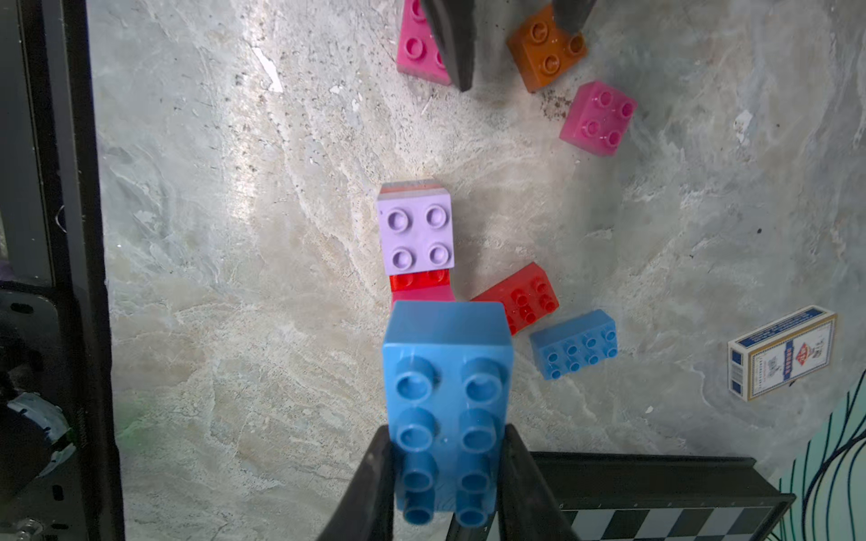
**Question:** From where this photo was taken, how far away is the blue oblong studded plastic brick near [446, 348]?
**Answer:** Approximately 8 centimetres.

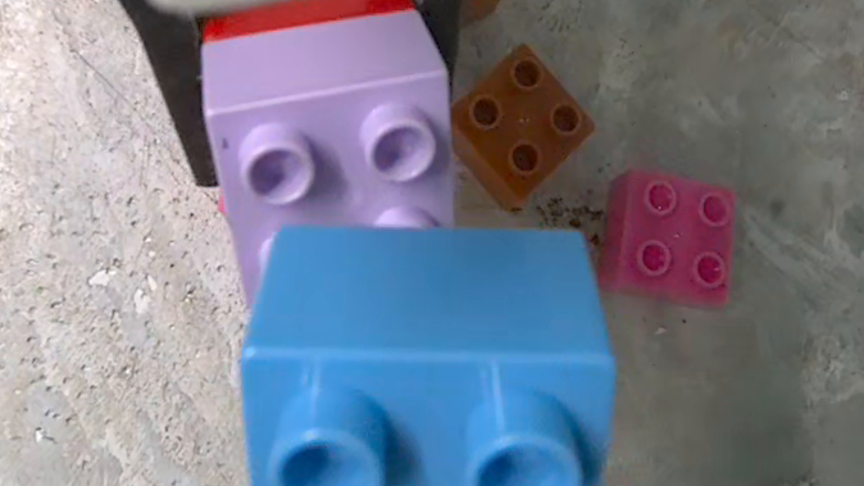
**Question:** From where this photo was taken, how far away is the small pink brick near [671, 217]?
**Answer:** Approximately 24 centimetres.

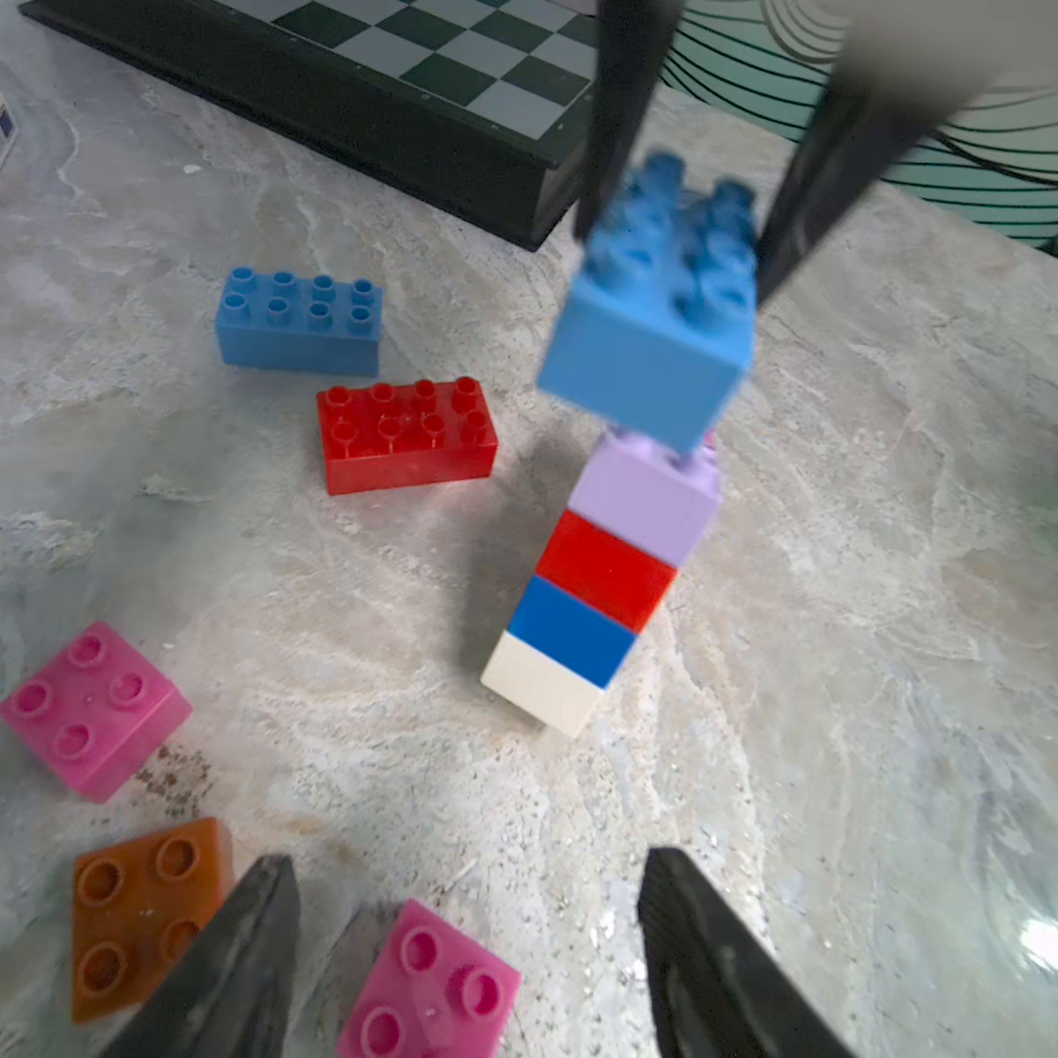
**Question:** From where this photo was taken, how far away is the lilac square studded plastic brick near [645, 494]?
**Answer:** Approximately 13 centimetres.

